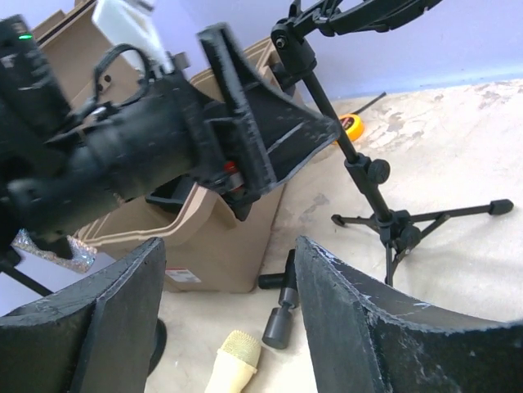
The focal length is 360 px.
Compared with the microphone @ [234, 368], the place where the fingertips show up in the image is higher.
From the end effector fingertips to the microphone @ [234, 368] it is 28 cm.
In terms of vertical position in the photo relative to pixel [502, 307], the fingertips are further up.
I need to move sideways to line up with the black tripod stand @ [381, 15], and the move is 8 cm right.
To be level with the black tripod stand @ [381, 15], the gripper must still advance 11 cm.
